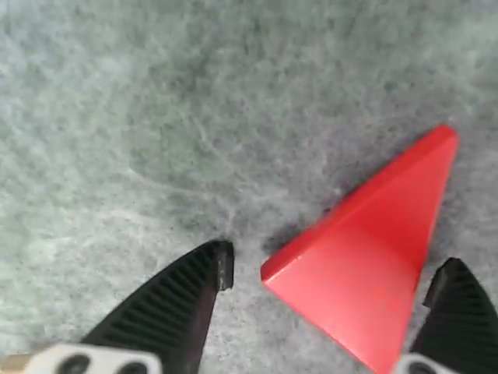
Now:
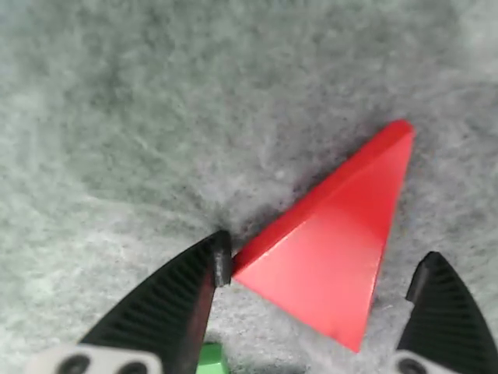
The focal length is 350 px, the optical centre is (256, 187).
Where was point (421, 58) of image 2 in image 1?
[474, 130]
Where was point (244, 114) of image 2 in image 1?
[304, 134]
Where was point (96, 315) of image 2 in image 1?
[85, 296]
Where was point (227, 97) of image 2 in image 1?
[294, 114]
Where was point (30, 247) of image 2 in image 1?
[53, 205]
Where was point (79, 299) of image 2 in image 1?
[76, 273]
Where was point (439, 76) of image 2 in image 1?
[485, 150]
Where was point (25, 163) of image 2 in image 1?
[85, 121]
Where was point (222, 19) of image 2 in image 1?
[314, 45]
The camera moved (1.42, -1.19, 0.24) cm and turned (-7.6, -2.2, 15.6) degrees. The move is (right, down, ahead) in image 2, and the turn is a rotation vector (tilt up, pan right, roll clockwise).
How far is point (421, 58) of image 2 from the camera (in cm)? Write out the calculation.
Same point in image 1: (474, 130)
Lens distortion: small
Without the rotation = (474, 130) rotated by (7.6, 2.2, -15.6) degrees = (471, 16)
Shift in x = 471 − 421 = 50 px
Pixels from centre = 471 − 256 = 215 px
Depth = (focal length × move right − pixels from centre × move ahead) / shift = (350 × 1.42 − 215 × 0.24) / 50 = (497 − 51.6) / 50 = 445.4 / 50 = 8.9 cm
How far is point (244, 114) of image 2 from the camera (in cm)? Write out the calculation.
Same point in image 1: (304, 134)
Lens distortion: small
Without the rotation = (304, 134) rotated by (7.6, 2.2, -15.6) degrees = (296, 72)
Shift in x = 296 − 244 = 52 px
Pixels from centre = 296 − 256 = 40 px
Depth = (focal length × move right − pixels from centre × move ahead) / shift = (350 × 1.42 − 40 × 0.24) / 52 = (497 − 9.6) / 52 = 487.4 / 52 = 9.4 cm
